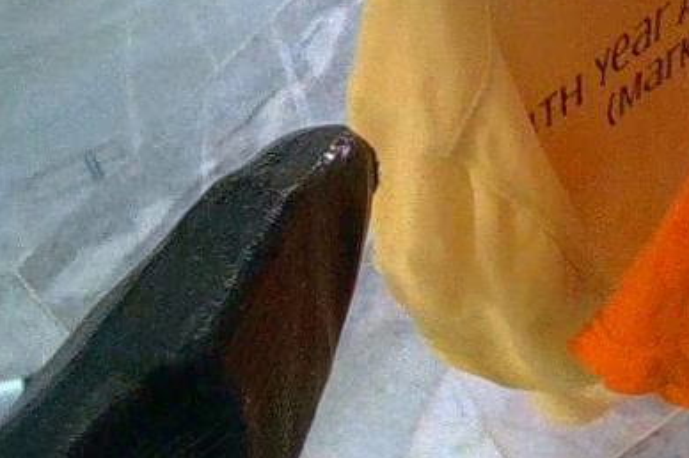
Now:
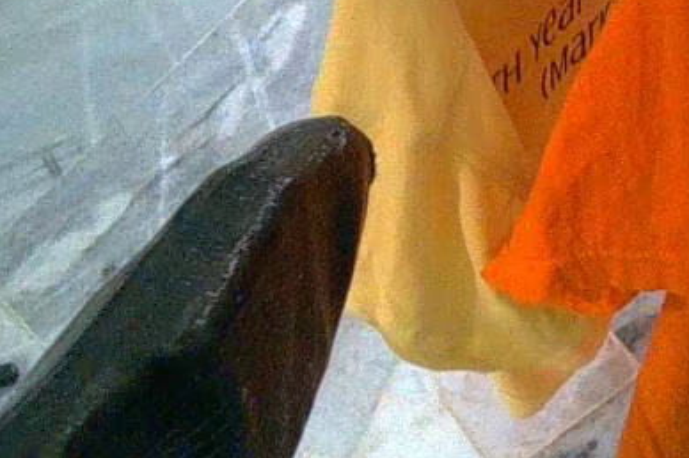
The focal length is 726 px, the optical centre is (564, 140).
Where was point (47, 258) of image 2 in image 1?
[88, 263]
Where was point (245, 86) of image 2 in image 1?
[286, 92]
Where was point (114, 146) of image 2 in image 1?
[156, 150]
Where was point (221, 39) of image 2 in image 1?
[262, 44]
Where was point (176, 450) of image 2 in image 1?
on the gripper
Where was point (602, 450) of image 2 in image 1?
out of view
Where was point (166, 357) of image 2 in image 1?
on the gripper
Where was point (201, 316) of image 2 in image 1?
on the gripper
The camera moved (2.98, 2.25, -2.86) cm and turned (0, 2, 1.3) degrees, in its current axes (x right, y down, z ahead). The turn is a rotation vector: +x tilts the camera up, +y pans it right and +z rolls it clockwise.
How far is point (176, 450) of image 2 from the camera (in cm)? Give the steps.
Match in image 1: it moves with the camera, so can't triangulate
Estimated depth ~ 5.9 cm
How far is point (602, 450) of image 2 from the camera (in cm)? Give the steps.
Match in image 1: out of view, so can't triangulate
Estimated depth ~ 81.0 cm
